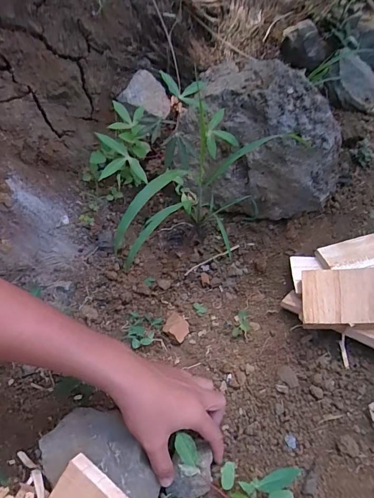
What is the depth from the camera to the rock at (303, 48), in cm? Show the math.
Edge pixels: (308, 19), (308, 71)
Physical size parallel to the image plane ≈ 11.4 cm
Size in the image = 71 - 19 = 52 px
Focal length ≈ 390 px
Distance = focal length · physical size / size in the image = 390 · 11.4 / 52 = 85.5 cm
